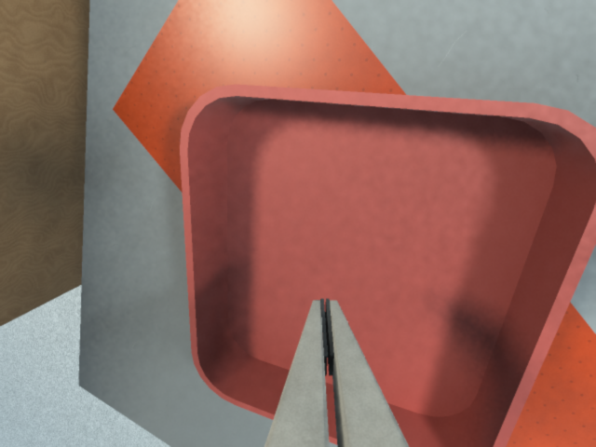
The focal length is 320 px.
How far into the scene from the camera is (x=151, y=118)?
0.304 m

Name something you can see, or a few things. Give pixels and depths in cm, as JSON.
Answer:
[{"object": "bin", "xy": [388, 240], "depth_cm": 26.0}]

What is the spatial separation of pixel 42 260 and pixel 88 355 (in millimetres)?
235

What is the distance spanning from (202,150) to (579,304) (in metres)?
0.304

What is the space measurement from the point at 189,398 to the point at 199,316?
0.203 meters

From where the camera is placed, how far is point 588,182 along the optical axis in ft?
0.555

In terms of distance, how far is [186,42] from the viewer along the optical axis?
0.268 m

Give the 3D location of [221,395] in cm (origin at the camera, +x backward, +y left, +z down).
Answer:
(-30.8, 7.5, 16.7)

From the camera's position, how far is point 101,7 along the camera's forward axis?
28.5cm

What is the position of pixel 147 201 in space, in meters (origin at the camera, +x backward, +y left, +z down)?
(-0.338, 0.161, -0.023)

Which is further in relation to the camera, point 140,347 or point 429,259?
point 140,347

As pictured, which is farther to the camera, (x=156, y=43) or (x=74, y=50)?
(x=74, y=50)

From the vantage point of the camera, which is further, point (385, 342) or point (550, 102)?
point (385, 342)

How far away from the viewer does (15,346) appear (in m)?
1.868

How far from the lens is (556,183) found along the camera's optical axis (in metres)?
0.206

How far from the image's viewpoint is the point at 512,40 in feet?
0.648

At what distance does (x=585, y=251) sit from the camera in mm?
170

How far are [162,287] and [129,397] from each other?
0.225 meters
